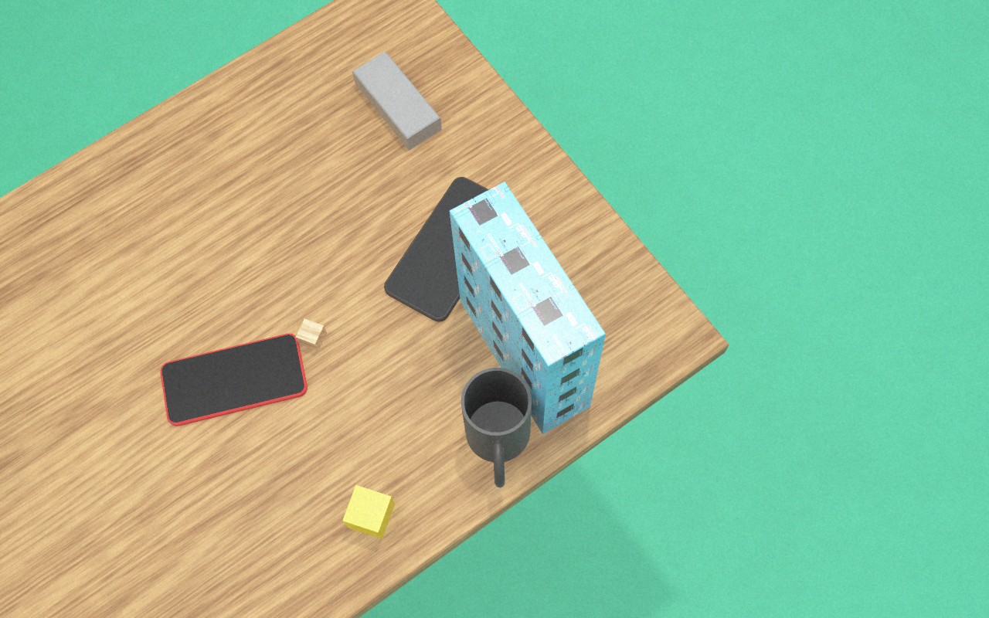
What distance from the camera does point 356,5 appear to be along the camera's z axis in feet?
4.412

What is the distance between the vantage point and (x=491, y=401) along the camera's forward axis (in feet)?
3.799

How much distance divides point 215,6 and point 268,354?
1.236 metres

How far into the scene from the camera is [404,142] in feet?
4.156

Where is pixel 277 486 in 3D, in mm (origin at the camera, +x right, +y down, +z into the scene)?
(-216, 177, 1137)

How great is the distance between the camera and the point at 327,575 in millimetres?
1104

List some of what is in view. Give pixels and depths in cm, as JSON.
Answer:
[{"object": "cube", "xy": [368, 511], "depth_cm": 108.9}, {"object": "mug", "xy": [497, 412], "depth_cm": 115.6}]

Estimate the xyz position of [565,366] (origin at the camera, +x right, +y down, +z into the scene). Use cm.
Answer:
(6.1, 4.9, 97.9)

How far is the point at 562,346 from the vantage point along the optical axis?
955 millimetres

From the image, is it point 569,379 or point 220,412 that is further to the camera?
point 220,412

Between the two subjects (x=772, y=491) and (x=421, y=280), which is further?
(x=772, y=491)

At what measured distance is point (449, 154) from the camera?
127.0 cm

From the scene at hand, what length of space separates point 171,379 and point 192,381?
2.3cm

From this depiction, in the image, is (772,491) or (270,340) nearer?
(270,340)

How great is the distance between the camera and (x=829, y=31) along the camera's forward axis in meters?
2.153

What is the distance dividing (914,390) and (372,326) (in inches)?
42.79

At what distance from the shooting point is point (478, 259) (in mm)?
994

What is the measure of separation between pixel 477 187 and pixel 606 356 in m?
0.235
